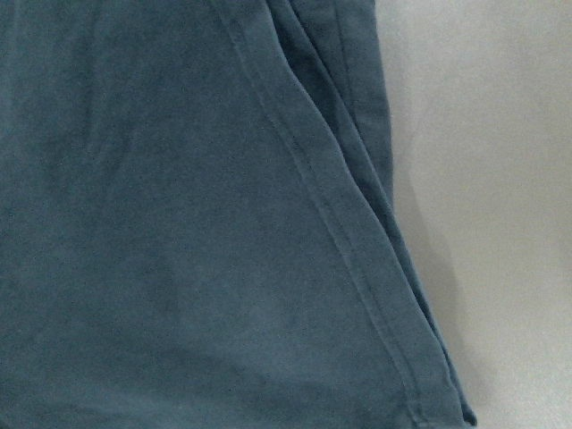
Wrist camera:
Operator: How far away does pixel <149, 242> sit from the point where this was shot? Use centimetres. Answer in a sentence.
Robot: In camera coordinates, pixel <149, 242> has a depth of 20.0 cm.
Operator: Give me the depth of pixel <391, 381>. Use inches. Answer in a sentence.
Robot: The estimated depth of pixel <391, 381> from the camera is 7.0 in.
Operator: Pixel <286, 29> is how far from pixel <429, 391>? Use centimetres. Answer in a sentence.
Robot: Pixel <429, 391> and pixel <286, 29> are 16.6 cm apart.
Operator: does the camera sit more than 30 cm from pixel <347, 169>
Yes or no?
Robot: no
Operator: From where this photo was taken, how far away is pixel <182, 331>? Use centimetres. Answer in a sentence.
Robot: The estimated depth of pixel <182, 331> from the camera is 20.0 cm.
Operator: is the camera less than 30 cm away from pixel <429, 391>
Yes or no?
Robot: yes
